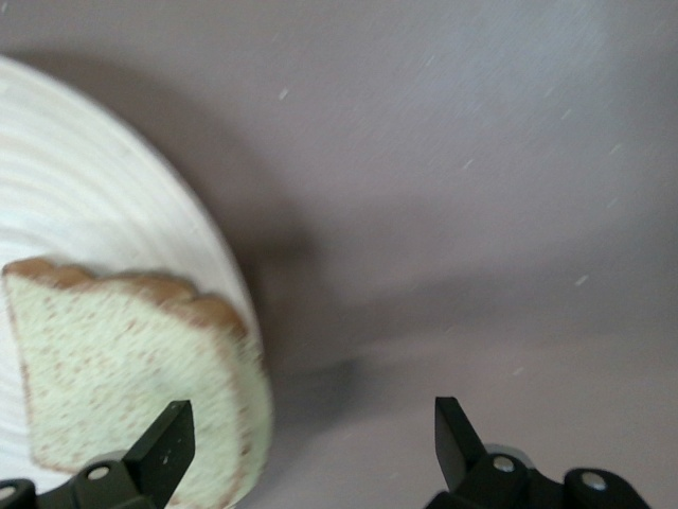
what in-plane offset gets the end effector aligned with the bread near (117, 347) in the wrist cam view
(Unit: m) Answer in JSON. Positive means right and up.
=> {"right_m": -0.090, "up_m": 0.016}
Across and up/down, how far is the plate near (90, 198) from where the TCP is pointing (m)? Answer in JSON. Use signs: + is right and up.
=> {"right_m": -0.105, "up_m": 0.083}
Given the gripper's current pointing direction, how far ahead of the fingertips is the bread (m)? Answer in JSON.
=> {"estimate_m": 0.022}
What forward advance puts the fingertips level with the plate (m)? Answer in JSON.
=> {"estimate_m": 0.035}
